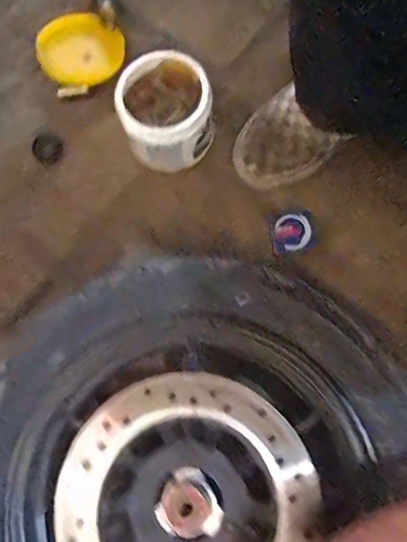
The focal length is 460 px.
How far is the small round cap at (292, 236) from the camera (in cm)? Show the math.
Edges: (271, 233), (313, 233)
True size ~ 4.9 cm
Size in pixels = 313 - 271 = 42 px
Distance from the camera = focal length * true size / size in pixels = 460 * 4.9 / 42 = 53.7 cm
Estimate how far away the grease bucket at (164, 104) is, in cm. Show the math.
Edges: (164, 49), (164, 172)
True size ~ 14.2 cm
Size in pixels = 172 - 49 = 123 px
Distance from the camera = focal length * true size / size in pixels = 460 * 14.2 / 123 = 53.1 cm
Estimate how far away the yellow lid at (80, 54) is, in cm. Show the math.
Edges: (35, 48), (126, 48)
True size ~ 11.7 cm
Size in pixels = 126 - 35 = 91 px
Distance from the camera = focal length * true size / size in pixels = 460 * 11.7 / 91 = 59.1 cm
